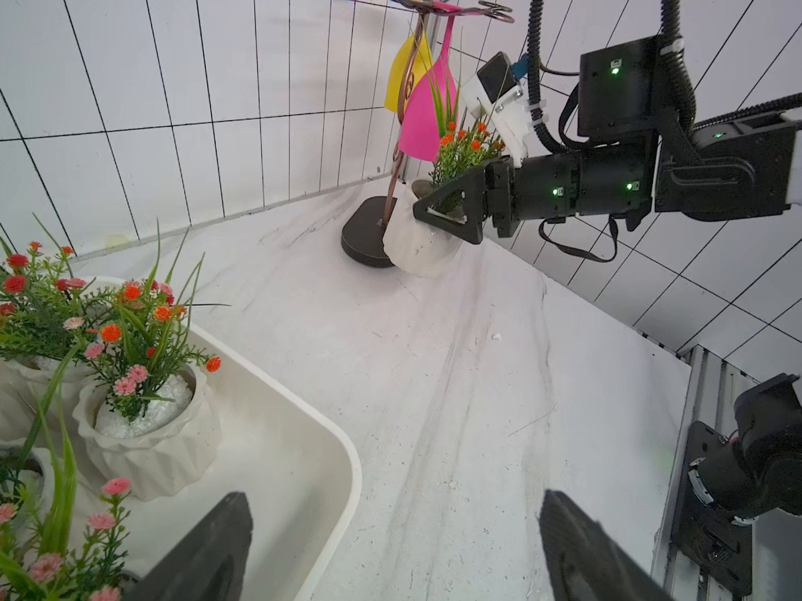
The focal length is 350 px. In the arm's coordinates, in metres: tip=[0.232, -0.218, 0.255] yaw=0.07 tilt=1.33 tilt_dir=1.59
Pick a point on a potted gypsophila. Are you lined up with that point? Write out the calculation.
Potted gypsophila: at (146, 415)
Going straight down, the gripper lands: below the image
Error right in the image ≈ -0.151 m
Error up in the image ≈ 0.109 m
Image right, in the arm's axes = (cos(yaw), sin(yaw)) = (cos(0.07), sin(0.07)) = (0.998, 0.070)
Image up, in the arm's axes = (-sin(yaw), cos(yaw)) = (-0.070, 0.998)
Move = error right × image right + error up × image up = -0.151 × (0.998, 0.070) + 0.109 × (-0.070, 0.998) = (-0.158, 0.098) m
Target = tip + move = (0.232, -0.218) + (-0.158, 0.098) = (0.074, -0.120) m
Distance to move = √((-0.158)² + 0.098²) = 0.186 m
Lined up (within 0.02 m)? 0.186 ≥ 0.02, so no
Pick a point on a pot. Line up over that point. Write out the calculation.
Pot: at (163, 458)
Going straight down, the gripper lands: below the image
Error right in the image ≈ -0.134 m
Error up in the image ≈ 0.090 m
Image right, in the arm's axes = (cos(yaw), sin(yaw)) = (cos(0.07), sin(0.07)) = (0.998, 0.070)
Image up, in the arm's axes = (-sin(yaw), cos(yaw)) = (-0.070, 0.998)
Move = error right × image right + error up × image up = -0.134 × (0.998, 0.070) + 0.090 × (-0.070, 0.998) = (-0.140, 0.080) m
Target = tip + move = (0.232, -0.218) + (-0.140, 0.080) = (0.092, -0.138) m
Distance to move = √((-0.140)² + 0.080²) = 0.161 m
Already lined up (within 0.02 m)? 0.161 ≥ 0.02, so no
